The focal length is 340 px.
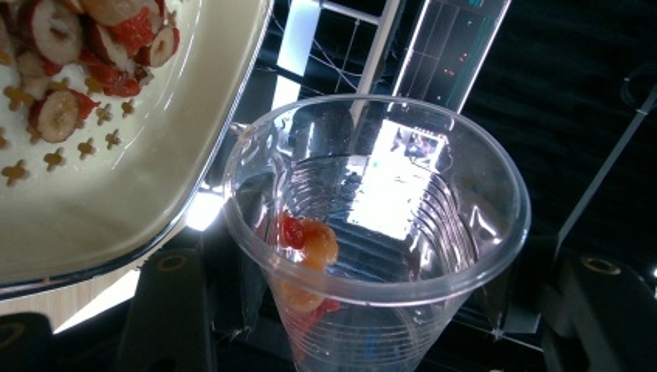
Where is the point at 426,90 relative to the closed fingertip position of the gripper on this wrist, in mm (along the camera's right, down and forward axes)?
(494, -489, 1597)

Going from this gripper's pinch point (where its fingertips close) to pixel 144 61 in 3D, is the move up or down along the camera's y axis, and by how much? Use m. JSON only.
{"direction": "up", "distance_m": 0.049}

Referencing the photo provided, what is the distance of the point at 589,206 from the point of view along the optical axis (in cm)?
203.6

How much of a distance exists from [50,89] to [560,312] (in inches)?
5.22

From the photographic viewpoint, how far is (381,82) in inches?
67.79

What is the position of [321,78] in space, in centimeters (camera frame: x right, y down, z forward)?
(-3.4, -57.0, 178.8)

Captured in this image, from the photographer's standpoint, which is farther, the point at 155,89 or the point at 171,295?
the point at 155,89

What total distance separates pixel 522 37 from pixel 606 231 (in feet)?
4.354

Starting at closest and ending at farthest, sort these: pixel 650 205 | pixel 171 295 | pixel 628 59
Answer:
pixel 171 295
pixel 628 59
pixel 650 205

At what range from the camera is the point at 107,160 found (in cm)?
12.0

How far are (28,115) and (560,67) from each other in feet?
7.207

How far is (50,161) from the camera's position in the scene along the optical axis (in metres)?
0.099

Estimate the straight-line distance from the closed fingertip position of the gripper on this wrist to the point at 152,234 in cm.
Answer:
7.2

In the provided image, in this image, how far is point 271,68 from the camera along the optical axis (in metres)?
1.005

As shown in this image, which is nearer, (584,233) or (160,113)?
(160,113)

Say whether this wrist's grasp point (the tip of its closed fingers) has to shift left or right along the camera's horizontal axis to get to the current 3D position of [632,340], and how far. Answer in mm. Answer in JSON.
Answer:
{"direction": "right", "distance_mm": 37}

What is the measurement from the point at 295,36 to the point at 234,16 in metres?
1.671

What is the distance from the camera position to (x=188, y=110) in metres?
0.140

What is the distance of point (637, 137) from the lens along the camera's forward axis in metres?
1.803

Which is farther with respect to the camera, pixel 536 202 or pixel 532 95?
pixel 536 202

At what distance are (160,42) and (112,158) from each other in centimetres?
4.5

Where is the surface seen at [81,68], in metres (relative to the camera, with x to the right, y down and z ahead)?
(-0.071, -0.034, 0.097)

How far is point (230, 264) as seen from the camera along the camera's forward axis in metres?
0.074

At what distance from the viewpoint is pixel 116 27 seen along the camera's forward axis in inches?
3.26

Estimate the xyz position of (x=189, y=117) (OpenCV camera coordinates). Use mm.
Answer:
(-58, -29, 140)

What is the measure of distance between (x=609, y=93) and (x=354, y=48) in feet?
4.502

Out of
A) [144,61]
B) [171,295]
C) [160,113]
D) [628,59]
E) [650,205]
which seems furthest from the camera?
[650,205]
